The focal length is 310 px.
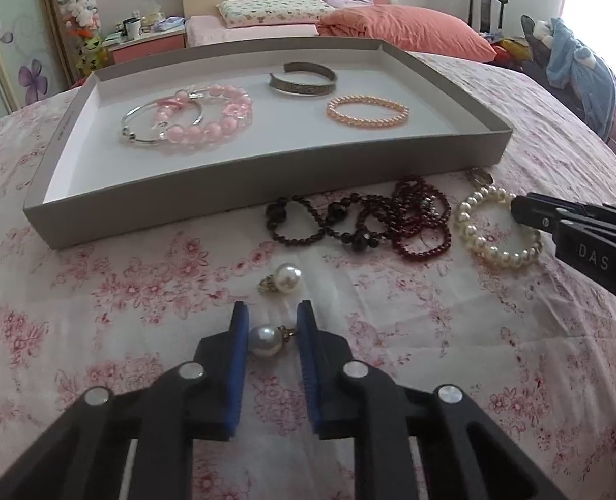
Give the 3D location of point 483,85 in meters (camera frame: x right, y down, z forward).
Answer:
(0.258, -0.227, 0.348)

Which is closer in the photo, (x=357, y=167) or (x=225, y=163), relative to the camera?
(x=225, y=163)

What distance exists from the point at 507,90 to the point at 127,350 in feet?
1.750

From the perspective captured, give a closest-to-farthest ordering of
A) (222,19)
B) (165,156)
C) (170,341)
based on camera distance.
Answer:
(170,341) < (165,156) < (222,19)

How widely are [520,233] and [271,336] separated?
172 mm

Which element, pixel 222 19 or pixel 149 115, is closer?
pixel 149 115

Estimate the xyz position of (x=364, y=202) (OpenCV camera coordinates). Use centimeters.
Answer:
(3.1, -2.5, 16.7)

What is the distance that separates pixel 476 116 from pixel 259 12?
1.641 m

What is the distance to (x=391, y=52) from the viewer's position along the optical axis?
0.294m

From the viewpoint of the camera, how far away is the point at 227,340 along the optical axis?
93 mm

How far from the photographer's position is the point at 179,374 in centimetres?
7.2

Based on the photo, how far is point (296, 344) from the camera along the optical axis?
0.123m

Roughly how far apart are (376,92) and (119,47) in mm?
1782

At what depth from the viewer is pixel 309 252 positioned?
0.496ft

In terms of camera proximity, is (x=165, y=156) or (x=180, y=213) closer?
(x=180, y=213)

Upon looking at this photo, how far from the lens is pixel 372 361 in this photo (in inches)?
4.79

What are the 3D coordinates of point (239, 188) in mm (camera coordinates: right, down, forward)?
(-34, -30, 149)

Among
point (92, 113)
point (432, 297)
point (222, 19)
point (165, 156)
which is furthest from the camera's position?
point (222, 19)

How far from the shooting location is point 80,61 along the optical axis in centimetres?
128.5

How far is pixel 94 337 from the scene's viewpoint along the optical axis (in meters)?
0.112

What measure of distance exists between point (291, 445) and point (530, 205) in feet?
0.620

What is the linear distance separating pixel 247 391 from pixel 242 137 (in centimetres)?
16.3

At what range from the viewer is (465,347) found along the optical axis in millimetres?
127
